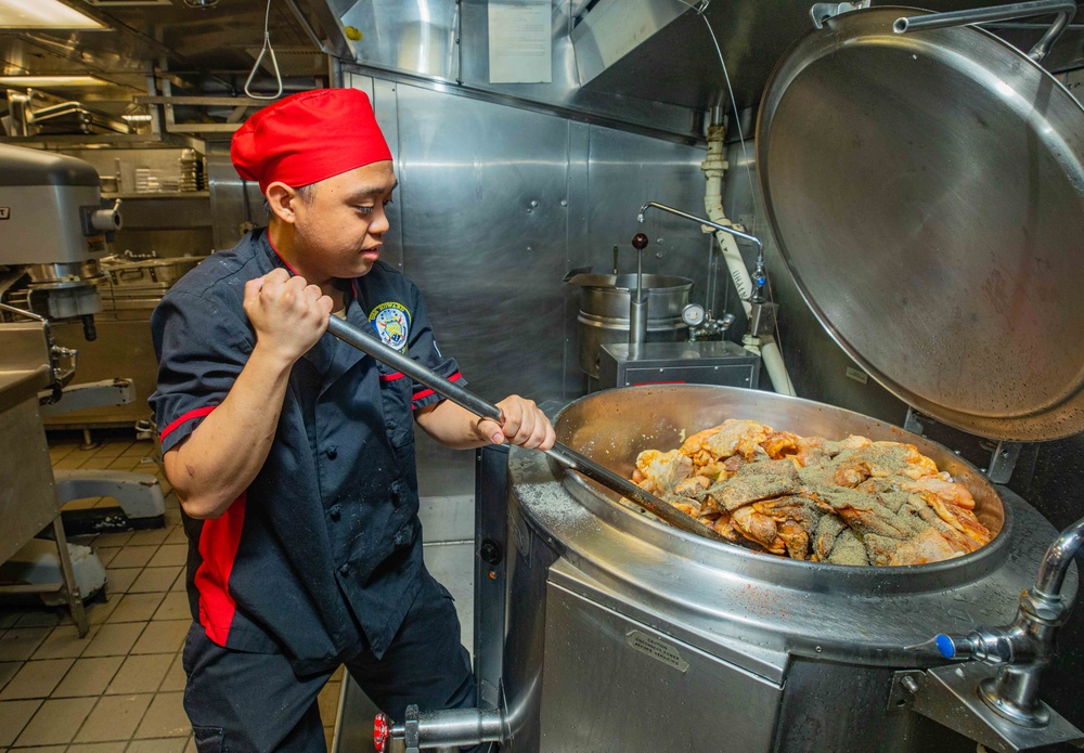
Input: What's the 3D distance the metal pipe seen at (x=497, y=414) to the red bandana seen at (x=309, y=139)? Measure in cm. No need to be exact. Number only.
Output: 50
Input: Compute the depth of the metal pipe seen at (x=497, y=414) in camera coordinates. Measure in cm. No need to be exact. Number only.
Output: 113
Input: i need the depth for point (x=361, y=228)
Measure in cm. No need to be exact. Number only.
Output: 112
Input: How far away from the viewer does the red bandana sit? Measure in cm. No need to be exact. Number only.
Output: 108
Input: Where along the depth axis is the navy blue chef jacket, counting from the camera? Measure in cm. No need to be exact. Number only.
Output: 114
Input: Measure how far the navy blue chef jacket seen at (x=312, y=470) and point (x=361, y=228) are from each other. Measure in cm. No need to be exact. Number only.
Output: 39
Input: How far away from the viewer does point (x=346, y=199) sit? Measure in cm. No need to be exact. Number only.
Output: 110
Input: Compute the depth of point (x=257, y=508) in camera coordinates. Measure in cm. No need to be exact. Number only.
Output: 117
